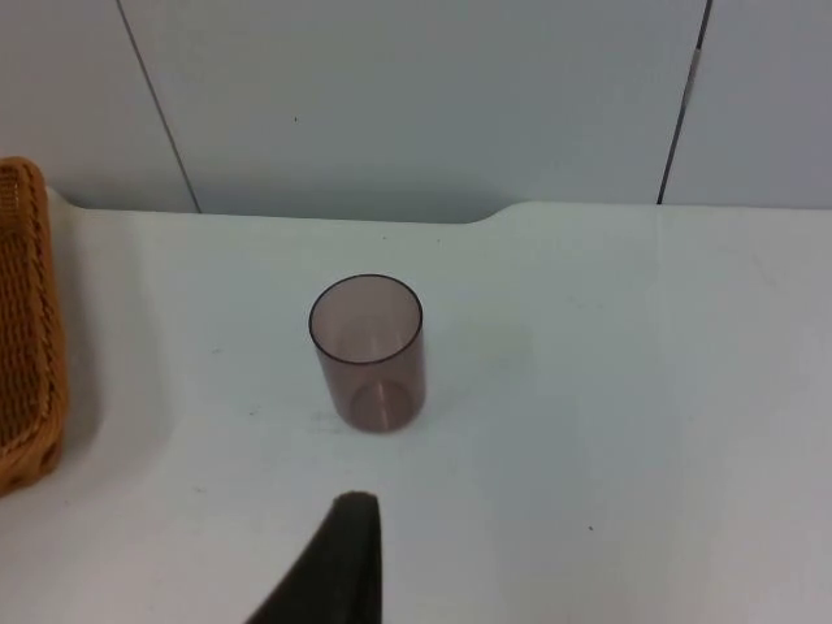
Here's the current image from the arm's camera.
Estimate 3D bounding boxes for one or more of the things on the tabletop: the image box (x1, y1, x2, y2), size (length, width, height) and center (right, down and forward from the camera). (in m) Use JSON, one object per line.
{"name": "translucent purple cup", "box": [309, 274, 425, 433], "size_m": [0.072, 0.067, 0.099], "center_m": [-0.027, 0.035, 0.516]}

